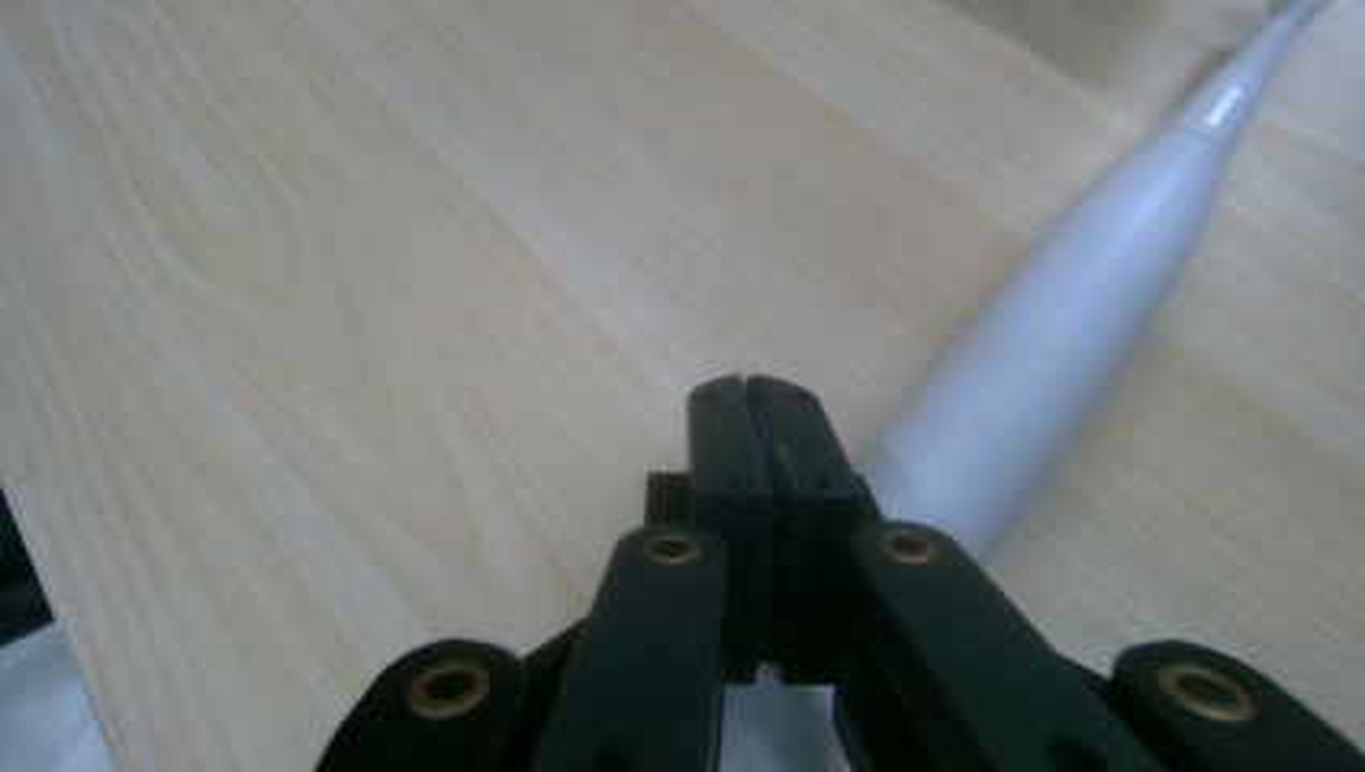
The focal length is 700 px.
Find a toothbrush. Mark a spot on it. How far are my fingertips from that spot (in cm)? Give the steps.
Where the fingertips would meet: at (736, 426), depth ≈ 11.2 cm
Toothbrush: at (1060, 323), depth ≈ 13.3 cm
Forward = object depth - fingertip depth = 13.3 - 11.2 = 2.1 cm
Right of the fingertips ≈ 6.4 cm
Down from the fingertips ≈ -1.9 cm
Distance = √(forward² + right² + down²) = √(2.1² + 6.4² + (-1.9)²) = 7.0 cm
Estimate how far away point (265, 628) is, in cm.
12.4
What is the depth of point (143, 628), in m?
0.125
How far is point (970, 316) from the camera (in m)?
0.145
